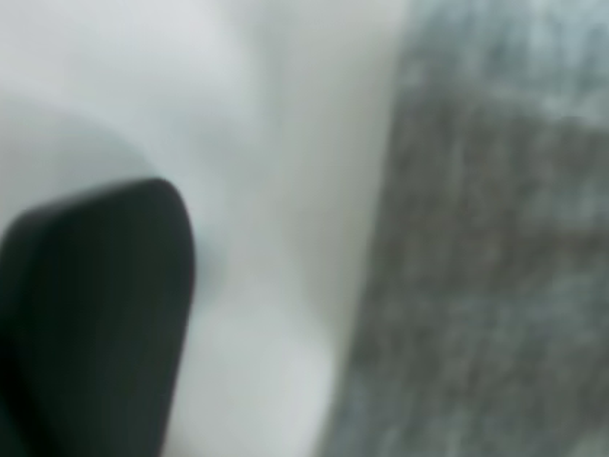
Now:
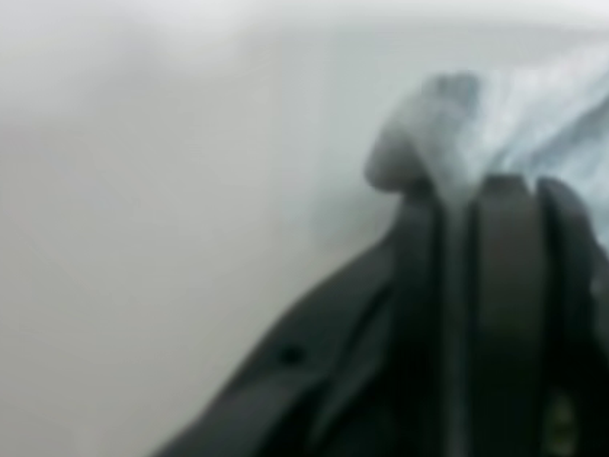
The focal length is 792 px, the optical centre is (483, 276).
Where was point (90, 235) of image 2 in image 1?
[320, 137]
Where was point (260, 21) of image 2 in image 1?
out of view
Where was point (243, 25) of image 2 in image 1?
out of view
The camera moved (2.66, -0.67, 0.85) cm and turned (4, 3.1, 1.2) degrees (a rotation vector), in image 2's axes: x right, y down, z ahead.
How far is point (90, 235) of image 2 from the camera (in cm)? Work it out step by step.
Same point in image 1: (320, 137)
Lens distortion: small
Without the rotation = (320, 137) rotated by (-4, -3.1, -1.2) degrees = (274, 196)
Shift in x = 274 − 90 = 184 px
Pixels from centre = 274 − 483 = -209 px
Depth = (focal length × move right − pixels from centre × move ahead) / shift = (792 × 2.66 − (-209) × 0.85) / 184 = (2106.72 − (-177.65)) / 184 = 2284.37 / 184 = 12.4 cm
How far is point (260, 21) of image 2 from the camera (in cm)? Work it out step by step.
Same point in image 1: out of view, so can't triangulate
Estimated depth ≈ 13.2 cm
